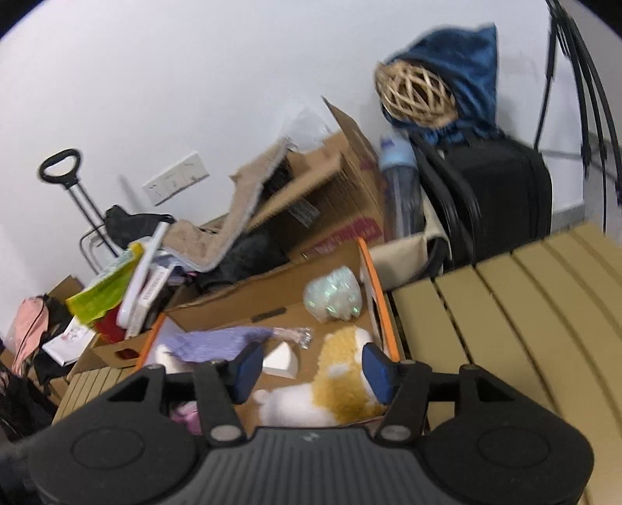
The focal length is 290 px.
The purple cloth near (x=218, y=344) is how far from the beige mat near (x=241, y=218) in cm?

Around 23.3 centimeters.

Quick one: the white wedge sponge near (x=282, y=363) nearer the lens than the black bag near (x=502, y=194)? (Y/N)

Y

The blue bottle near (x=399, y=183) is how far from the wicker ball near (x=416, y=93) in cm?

Roughly 31.5 centimeters.

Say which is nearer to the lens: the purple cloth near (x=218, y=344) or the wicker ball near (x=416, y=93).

The purple cloth is closest.

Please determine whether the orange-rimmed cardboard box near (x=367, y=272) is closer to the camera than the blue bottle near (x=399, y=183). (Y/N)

Y

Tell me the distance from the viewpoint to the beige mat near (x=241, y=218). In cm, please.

The beige mat near (x=241, y=218) sits about 47.7 centimeters away.

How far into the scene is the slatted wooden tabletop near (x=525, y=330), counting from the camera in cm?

About 23.2 centimeters from the camera.

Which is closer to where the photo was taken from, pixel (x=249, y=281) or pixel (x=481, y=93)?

Looks like pixel (x=249, y=281).

